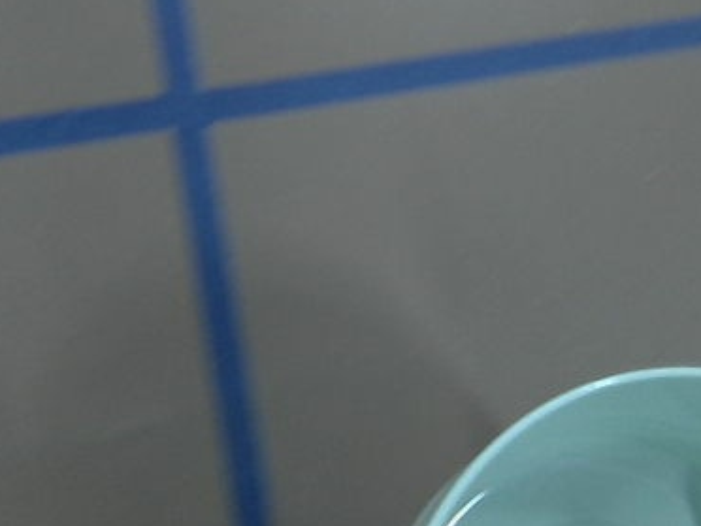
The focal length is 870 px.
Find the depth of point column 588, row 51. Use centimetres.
27.6 centimetres or so.

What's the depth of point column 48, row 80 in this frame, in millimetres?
That's 240 millimetres.

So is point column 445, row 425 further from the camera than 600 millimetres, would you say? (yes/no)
No

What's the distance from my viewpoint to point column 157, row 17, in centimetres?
Looks like 24.9 centimetres.

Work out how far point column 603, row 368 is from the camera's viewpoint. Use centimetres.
About 26.2 centimetres.

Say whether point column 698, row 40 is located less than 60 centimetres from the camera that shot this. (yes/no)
Yes

